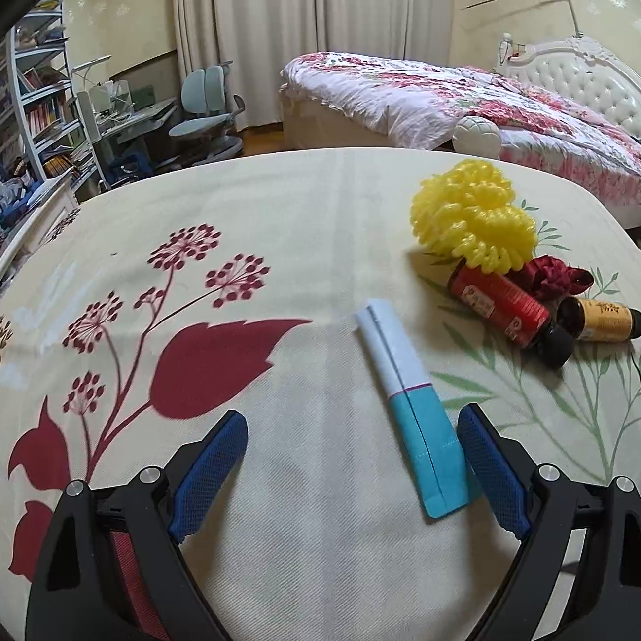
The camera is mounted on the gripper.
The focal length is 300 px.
Prompt: Camera-to-yellow ruffled ball range, in inches? Roughly is fine. Say it as you would aloud.
Response: five inches

Prompt: Camera-to-amber bottle at pixel <599, 321> range, in inches? Roughly is fine. Say it as you would aloud.
Response: five inches

Prompt: Camera-to-flat white-and-teal packet range, in inches? Roughly is fine. Say it as you would aloud.
Response: four inches

Prompt: Camera-to-dark red scrunchie range, in inches? Roughly is fine. Say it as you would aloud.
Response: five inches

Prompt: Camera-to-red bottle at pixel <500, 306> range, in inches? Roughly is fine. Say it as you would aloud.
Response: five inches

